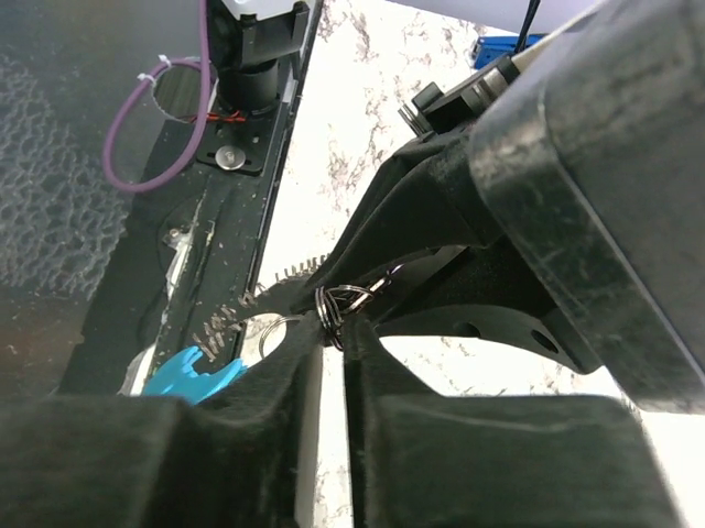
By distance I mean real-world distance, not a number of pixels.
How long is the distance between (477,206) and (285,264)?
0.341 metres

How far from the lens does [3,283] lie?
14.34 inches

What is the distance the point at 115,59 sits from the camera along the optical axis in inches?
19.01

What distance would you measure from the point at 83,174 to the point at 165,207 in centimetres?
8.8

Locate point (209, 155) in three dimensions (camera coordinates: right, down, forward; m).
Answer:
(-0.151, -0.116, 0.452)

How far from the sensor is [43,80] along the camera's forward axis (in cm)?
45.5

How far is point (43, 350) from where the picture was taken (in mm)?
348

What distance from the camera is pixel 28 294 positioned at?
36.4 centimetres

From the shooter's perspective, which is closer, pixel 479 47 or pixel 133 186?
pixel 133 186

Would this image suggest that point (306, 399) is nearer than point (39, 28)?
Yes

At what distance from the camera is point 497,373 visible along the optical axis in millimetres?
408

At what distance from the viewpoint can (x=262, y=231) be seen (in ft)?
1.403

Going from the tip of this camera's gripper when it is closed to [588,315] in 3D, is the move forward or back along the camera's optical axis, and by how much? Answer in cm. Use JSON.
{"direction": "back", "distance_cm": 6.1}

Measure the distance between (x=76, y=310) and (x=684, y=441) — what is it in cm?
57.1

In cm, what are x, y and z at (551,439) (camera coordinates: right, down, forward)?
(1.5, 1.3, 3.2)

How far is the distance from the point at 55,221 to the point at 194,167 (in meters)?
0.135

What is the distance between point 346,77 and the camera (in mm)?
534

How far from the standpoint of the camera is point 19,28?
0.478 meters

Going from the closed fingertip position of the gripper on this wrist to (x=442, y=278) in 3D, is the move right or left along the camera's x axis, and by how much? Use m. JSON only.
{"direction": "right", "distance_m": 0.035}

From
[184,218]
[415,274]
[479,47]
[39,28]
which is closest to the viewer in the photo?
[415,274]

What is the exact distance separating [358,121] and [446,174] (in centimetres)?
44.6

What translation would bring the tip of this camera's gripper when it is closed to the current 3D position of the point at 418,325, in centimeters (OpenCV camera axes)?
(2.8, 0.2, -0.3)

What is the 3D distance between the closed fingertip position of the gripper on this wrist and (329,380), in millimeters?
245

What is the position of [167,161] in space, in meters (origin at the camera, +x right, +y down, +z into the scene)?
(-0.190, -0.107, 0.438)

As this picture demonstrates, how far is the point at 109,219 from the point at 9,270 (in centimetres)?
8.9

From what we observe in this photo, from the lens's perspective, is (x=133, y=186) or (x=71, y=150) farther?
(x=71, y=150)

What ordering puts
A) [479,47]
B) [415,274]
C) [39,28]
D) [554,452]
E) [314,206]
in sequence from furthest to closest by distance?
[479,47]
[39,28]
[314,206]
[415,274]
[554,452]
